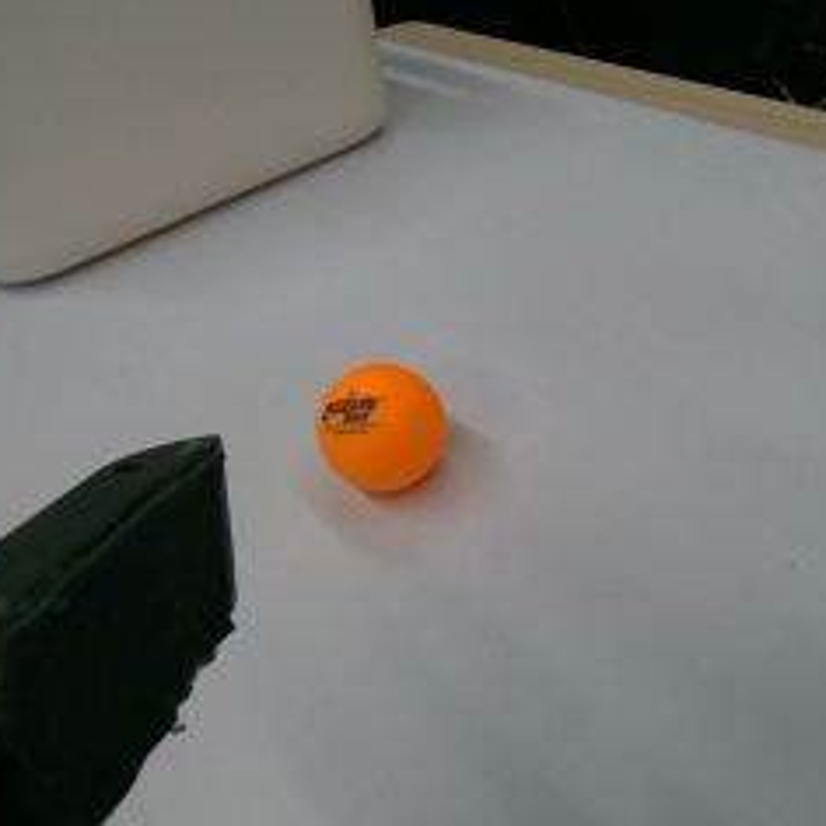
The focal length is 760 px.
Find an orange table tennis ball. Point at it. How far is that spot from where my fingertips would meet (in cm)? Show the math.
Where the fingertips would meet: pixel (584, 450), depth ~ 11.2 cm
Orange table tennis ball: pixel (383, 418), depth ~ 22.0 cm
Ahead = object depth - fingertip depth = 22.0 - 11.2 = 10.8 cm
Right of the fingertips ~ -4.9 cm
Down from the fingertips ~ -0.3 cm
Straight-line distance = sqrt(ahead**2 + right**2 + down**2) = sqrt(10.8**2 + (-4.9)**2 + (-0.3)**2) = 11.9 cm
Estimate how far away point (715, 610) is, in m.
0.204
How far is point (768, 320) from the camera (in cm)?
29.6
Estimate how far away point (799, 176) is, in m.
0.380
